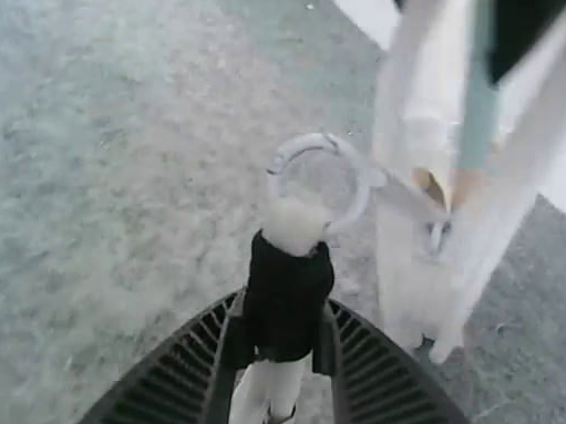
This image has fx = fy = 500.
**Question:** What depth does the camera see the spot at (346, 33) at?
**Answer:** about 455 mm

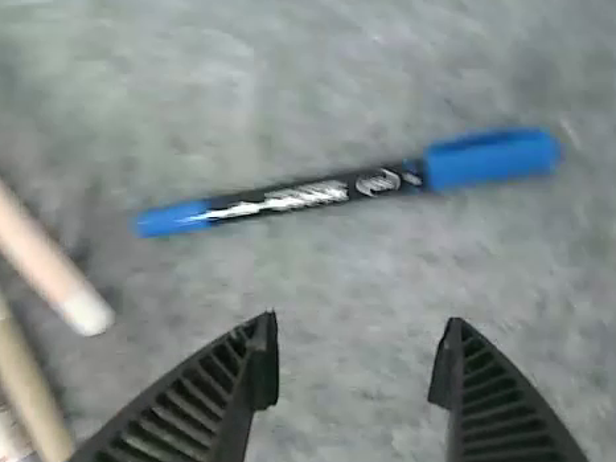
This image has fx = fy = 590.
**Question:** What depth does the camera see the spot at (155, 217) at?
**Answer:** about 213 mm

